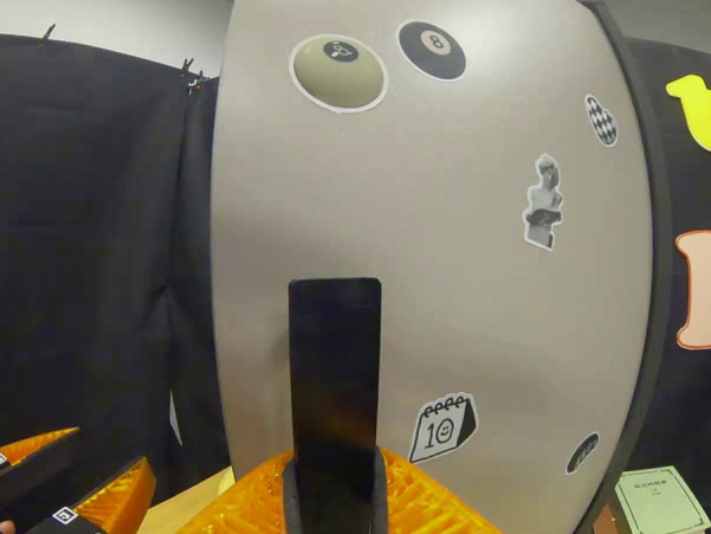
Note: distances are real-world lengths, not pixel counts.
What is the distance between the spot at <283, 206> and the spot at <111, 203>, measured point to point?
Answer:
approx 868 mm
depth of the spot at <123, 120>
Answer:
Somewhere near 767 mm.
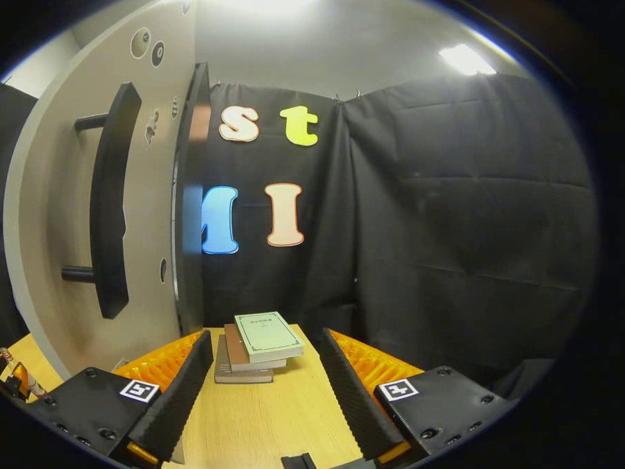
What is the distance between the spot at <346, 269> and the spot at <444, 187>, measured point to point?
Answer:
approx 571 mm
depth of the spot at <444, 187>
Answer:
Somewhere near 687 mm.
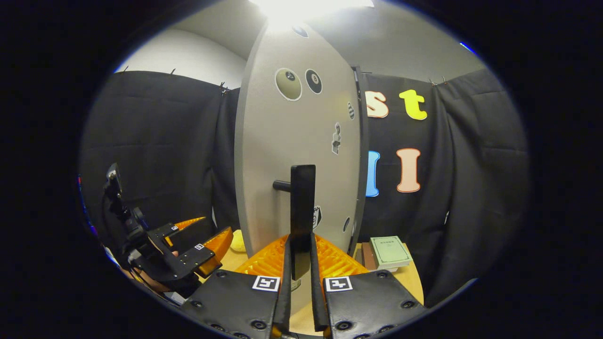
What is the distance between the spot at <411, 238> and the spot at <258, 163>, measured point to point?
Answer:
approx 1107 mm
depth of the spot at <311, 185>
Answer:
Somewhere near 130 mm.
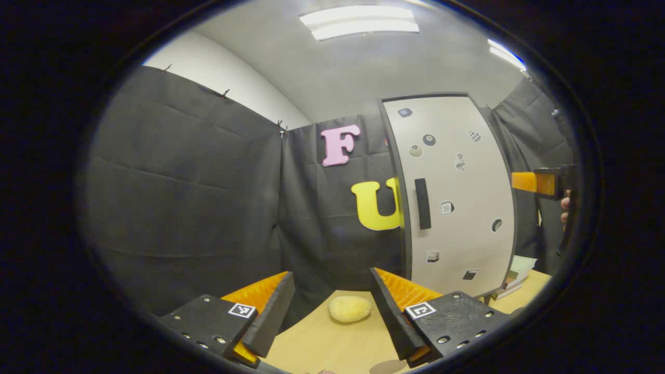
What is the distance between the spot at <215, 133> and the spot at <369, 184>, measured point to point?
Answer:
approx 1005 mm
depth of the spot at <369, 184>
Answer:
Somewhere near 975 mm.
